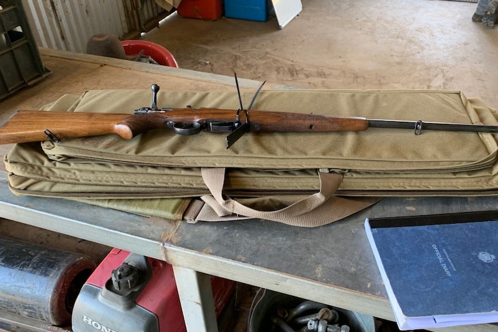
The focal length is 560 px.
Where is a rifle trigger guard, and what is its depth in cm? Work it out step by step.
Position in the image: (185, 127)
Edge pixels: (166, 124), (202, 129)
Size in the image = √((202 − 166)² + (129 − 124)²) = 36 px
Physical size ≈ 7.5 cm
Distance from the camera = focal length × physical size ÷ size in the image = 560 × 7.5 ÷ 36 = 116.7 cm
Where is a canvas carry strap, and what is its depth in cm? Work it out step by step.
Position in the image: (288, 214)
Edge pixels: (187, 214), (380, 198)
Size in the image = √((380 − 187)² + (214 − 198)²) = 194 px
Physical size ≈ 38.4 cm
Distance from the camera = focal length × physical size ÷ size in the image = 560 × 38.4 ÷ 194 = 110.8 cm
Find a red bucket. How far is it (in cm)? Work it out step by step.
Position in the image: (149, 51)
Edge pixels: (121, 42), (177, 62)
Size in the image = √((177 − 121)² + (62 − 42)²) = 59 px
Physical size ≈ 24.4 cm
Distance from the camera = focal length × physical size ÷ size in the image = 560 × 24.4 ÷ 59 = 231.6 cm
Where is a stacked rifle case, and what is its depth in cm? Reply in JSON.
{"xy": [275, 157], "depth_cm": 113.2}
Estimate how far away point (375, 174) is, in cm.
113.8
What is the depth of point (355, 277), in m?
1.029
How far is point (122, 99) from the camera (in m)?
1.335
